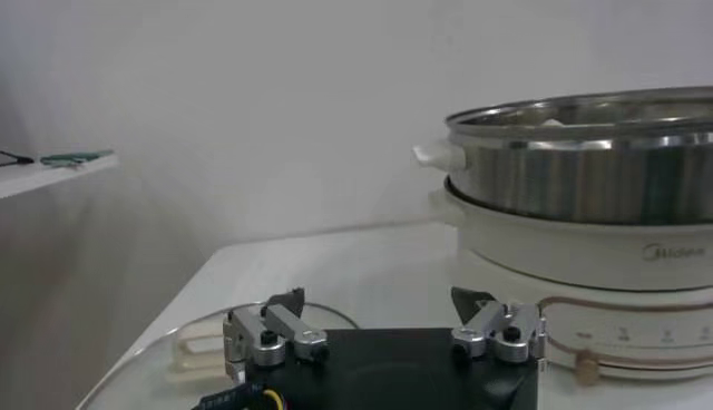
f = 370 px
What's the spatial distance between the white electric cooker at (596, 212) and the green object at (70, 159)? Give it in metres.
0.624 metres
